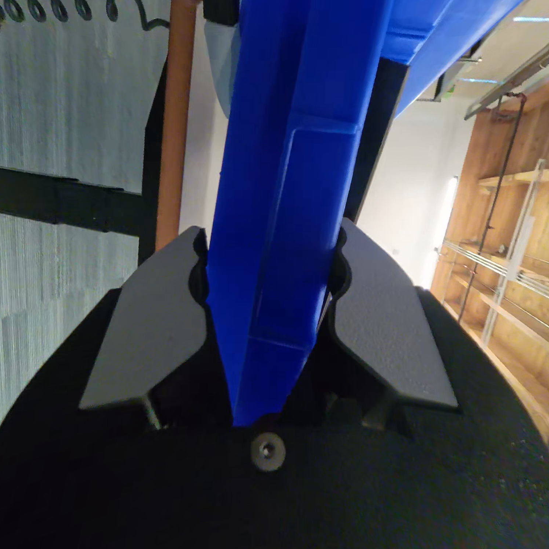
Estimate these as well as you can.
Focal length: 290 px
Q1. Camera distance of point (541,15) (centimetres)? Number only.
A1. 261.8

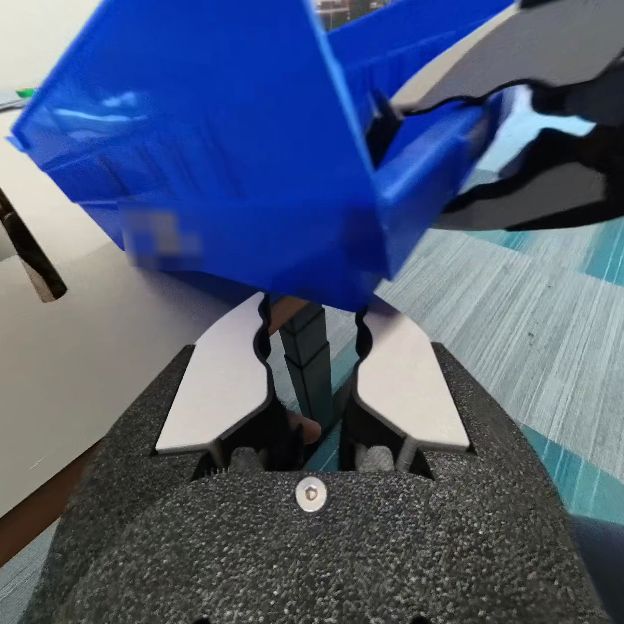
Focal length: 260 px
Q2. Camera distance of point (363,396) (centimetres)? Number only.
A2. 7.3

